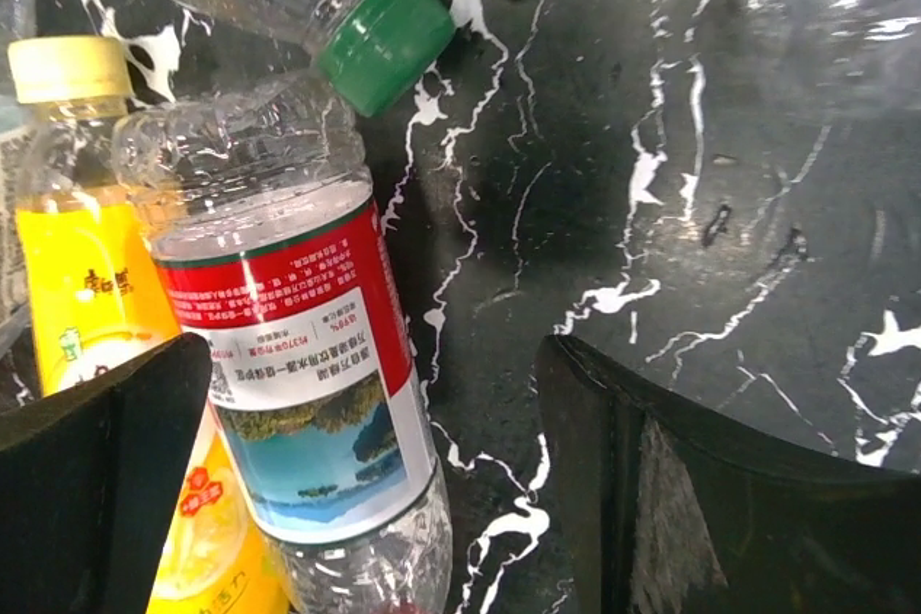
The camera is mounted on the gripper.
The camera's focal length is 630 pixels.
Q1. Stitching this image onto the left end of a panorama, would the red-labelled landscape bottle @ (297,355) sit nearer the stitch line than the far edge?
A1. No

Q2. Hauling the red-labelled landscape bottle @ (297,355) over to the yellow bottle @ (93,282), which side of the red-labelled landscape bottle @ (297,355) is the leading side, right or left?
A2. Left

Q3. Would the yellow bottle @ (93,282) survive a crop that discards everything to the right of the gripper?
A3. Yes

